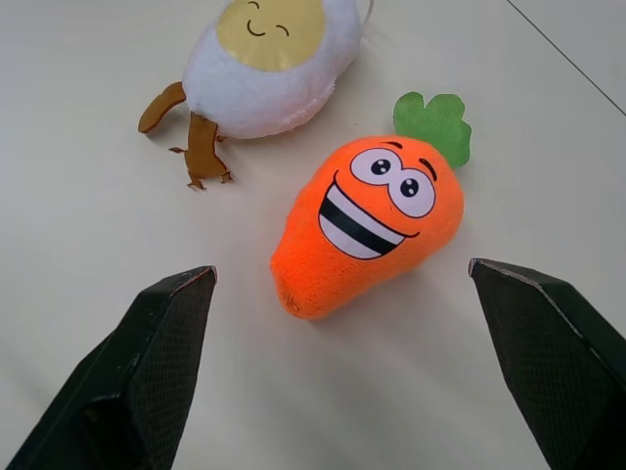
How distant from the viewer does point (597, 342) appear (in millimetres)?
62

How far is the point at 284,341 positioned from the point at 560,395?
11.5 centimetres

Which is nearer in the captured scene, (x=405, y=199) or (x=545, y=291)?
(x=545, y=291)

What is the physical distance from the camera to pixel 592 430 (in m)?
0.061

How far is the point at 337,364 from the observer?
16.9 centimetres

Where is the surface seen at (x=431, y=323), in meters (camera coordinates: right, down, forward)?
(0.056, 0.040, 0.175)

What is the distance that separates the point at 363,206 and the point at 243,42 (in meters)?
0.093

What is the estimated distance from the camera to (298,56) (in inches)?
6.95

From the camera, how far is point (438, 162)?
16.8 centimetres

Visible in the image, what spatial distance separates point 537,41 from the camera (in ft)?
0.770

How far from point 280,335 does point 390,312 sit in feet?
0.168

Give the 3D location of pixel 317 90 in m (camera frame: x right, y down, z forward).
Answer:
(0.004, -0.070, 0.188)

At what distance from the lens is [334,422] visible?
0.165 meters

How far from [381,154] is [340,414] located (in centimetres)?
11.3

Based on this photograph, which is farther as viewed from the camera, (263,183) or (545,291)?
(263,183)

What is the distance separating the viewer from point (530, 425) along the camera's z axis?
0.254 feet

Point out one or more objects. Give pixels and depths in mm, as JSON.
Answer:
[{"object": "egg", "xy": [264, 65], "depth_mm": 173}, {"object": "carrot", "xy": [373, 224], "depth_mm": 152}]
